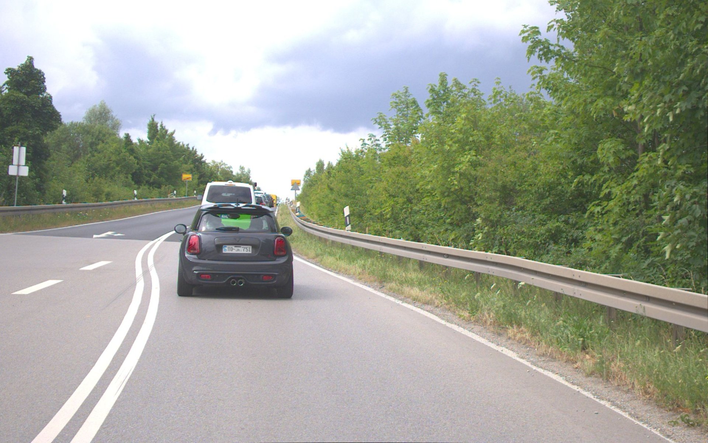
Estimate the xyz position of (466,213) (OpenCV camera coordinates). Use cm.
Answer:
(248, -6, 2726)

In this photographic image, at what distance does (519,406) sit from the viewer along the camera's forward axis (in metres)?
9.45

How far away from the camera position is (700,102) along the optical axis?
14.4 metres

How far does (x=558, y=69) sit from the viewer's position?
20744 mm

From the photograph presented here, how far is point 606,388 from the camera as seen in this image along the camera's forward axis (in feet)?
33.8

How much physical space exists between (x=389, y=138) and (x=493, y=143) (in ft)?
47.4

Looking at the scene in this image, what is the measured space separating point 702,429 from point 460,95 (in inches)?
893

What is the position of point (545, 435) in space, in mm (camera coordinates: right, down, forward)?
(1261, 1407, 8208)

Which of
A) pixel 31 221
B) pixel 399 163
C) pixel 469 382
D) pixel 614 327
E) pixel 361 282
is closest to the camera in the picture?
pixel 469 382

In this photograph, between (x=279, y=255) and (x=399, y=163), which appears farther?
(x=399, y=163)

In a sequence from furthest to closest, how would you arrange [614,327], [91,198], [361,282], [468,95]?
[91,198], [468,95], [361,282], [614,327]

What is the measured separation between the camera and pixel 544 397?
9.91 meters

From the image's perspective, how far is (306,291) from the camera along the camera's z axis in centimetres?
2024

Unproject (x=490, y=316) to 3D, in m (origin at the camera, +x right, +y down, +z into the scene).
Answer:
(1.75, 1.25, 15.95)

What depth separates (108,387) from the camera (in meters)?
10.1

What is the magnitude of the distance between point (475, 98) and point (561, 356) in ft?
49.5

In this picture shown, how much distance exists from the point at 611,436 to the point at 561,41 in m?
11.4

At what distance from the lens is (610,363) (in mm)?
10618

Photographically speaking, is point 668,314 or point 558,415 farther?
point 668,314

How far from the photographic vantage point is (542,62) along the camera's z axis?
1882 centimetres

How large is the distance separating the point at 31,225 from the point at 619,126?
1050 inches

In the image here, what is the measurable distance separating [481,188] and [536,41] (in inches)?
312

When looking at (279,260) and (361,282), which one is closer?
(279,260)
